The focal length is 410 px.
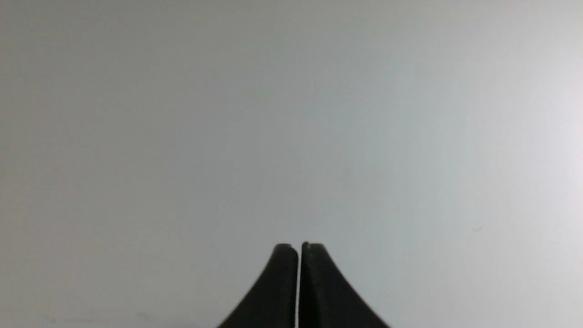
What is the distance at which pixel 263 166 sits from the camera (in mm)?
761

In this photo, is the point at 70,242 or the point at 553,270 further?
the point at 553,270

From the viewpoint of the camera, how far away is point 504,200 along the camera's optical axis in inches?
31.92

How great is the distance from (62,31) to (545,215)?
0.972 meters

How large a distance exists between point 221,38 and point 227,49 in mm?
22

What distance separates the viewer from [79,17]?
73.2 cm

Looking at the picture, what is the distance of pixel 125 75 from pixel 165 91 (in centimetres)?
7.3

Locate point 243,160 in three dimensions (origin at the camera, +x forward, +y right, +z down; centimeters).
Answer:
(75.7, -9.2, -1.7)

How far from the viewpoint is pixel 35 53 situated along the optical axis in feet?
2.368

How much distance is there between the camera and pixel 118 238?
730 mm

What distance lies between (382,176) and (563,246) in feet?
1.305

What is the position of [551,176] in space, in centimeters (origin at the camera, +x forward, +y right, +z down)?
(81.9, 51.1, 1.4)

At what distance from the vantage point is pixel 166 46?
29.34 inches

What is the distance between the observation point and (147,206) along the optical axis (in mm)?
737

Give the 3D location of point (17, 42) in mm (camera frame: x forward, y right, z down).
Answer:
(719, -482, -222)

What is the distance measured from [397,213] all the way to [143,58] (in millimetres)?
549

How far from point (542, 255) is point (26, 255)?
0.961 metres

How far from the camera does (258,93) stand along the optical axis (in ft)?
2.496

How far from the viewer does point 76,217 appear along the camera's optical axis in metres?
0.721
